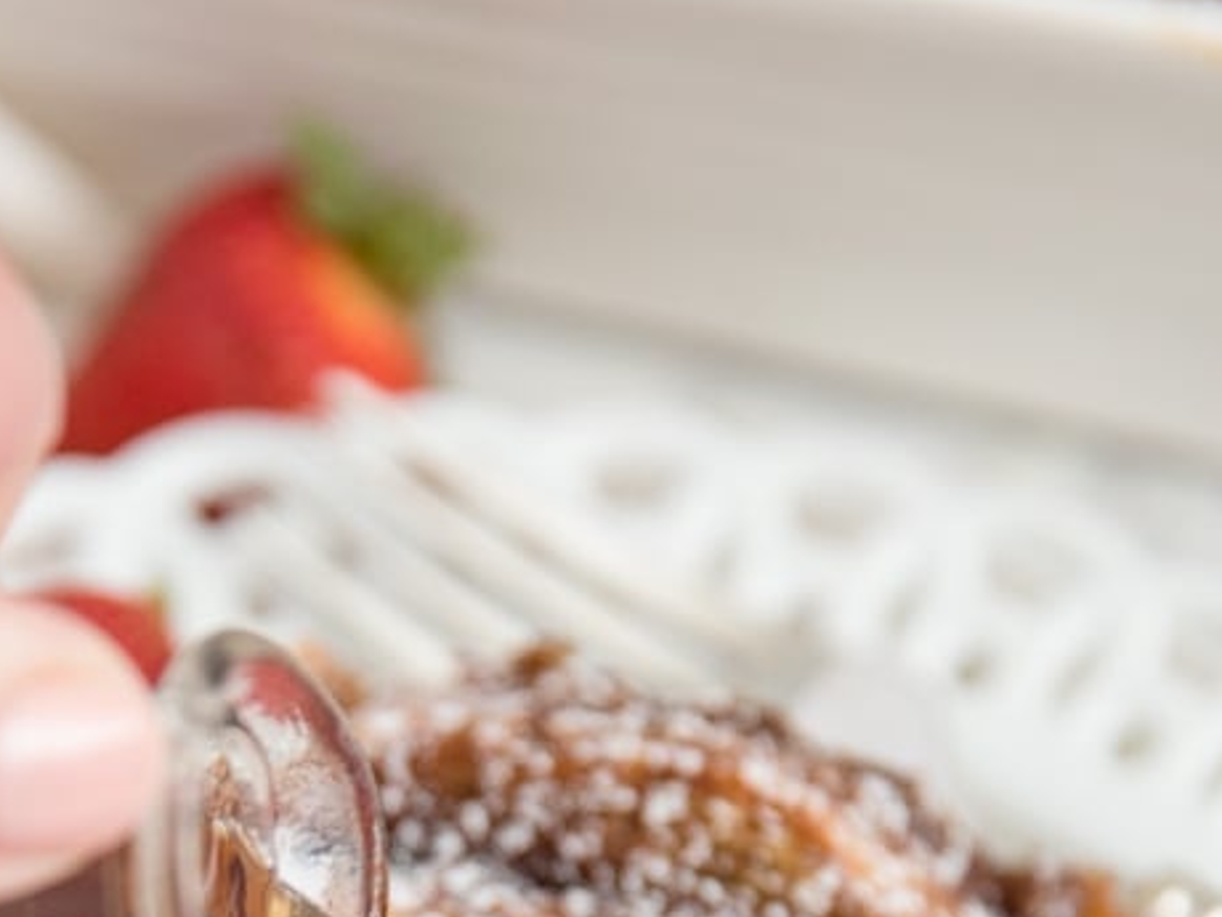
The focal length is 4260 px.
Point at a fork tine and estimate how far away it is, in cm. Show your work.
Pixel: (524, 548)
Edges: (336, 413), (715, 673)
Apparent span = sqrt((715 - 336)^2 + (673 - 413)^2) = 460 px
True span ≈ 4.7 cm
Depth = focal length * true span / apparent span = 4260 * 4.7 / 460 = 43.5 cm
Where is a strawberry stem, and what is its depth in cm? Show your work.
Pixel: (375, 216)
Edges: (290, 142), (447, 275)
Apparent span = sqrt((447 - 290)^2 + (275 - 142)^2) = 206 px
True span ≈ 2.4 cm
Depth = focal length * true span / apparent span = 4260 * 2.4 / 206 = 49.6 cm
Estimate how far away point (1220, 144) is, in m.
0.460
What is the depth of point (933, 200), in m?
0.477
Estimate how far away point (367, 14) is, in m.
0.484
